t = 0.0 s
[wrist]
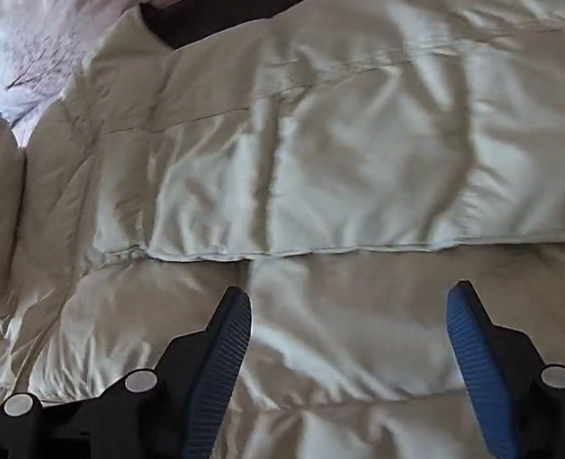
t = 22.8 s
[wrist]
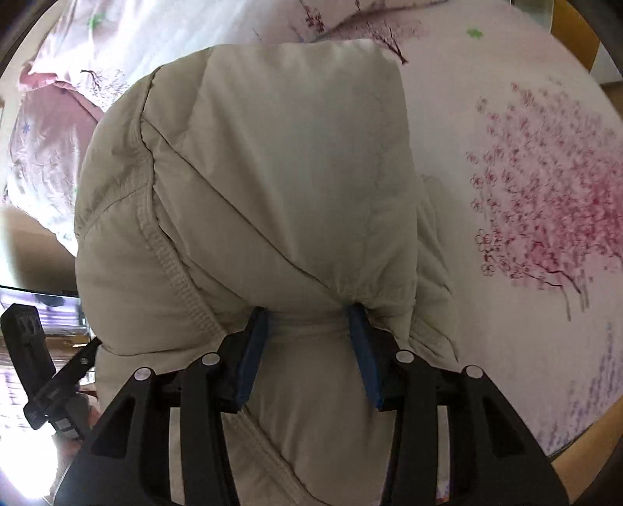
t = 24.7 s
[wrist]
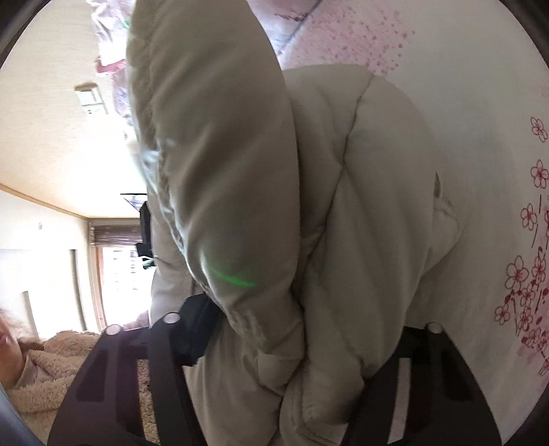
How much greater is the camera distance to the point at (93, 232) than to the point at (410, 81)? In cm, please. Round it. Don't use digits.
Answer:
two hundred seventy-two centimetres
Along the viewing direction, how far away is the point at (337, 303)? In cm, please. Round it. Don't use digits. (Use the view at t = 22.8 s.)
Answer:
eleven centimetres
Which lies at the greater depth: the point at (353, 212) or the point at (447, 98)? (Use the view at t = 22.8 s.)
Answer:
the point at (447, 98)
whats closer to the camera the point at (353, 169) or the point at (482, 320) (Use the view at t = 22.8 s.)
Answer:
the point at (353, 169)
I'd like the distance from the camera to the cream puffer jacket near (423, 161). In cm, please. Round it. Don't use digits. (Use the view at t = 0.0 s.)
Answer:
seventeen centimetres
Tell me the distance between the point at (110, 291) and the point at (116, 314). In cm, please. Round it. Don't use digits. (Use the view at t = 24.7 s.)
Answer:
forty-nine centimetres
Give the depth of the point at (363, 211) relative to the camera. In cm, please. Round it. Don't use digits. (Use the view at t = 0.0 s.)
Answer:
seventeen centimetres
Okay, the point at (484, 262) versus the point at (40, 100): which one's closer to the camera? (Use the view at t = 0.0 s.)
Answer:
the point at (484, 262)
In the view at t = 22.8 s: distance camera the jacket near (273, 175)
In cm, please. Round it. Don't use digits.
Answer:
nine centimetres
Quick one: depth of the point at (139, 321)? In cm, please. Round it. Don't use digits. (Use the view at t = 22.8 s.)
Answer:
ten centimetres
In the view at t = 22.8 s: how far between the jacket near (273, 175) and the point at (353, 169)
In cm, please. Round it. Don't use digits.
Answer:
three centimetres
